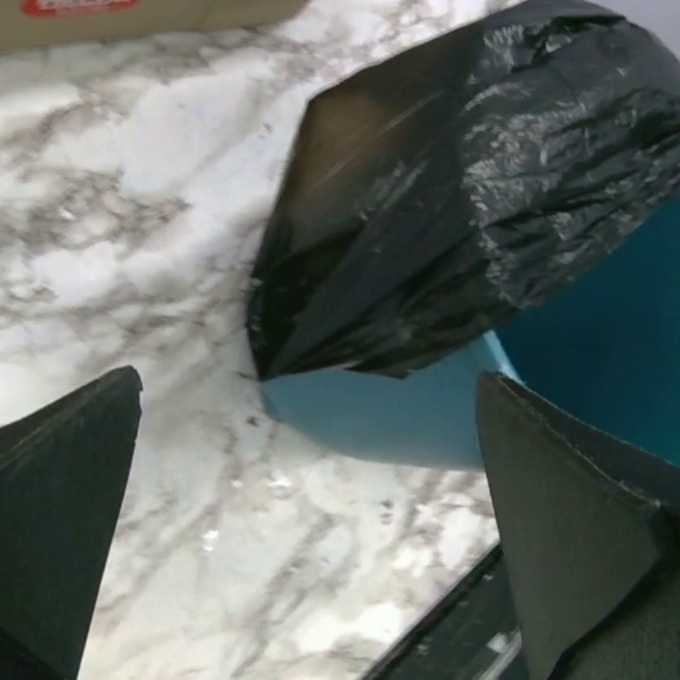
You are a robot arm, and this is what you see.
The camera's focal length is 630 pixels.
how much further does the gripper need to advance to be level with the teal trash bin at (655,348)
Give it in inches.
5.8

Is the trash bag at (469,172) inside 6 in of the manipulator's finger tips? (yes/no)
Yes.

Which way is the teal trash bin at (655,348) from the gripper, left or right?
right

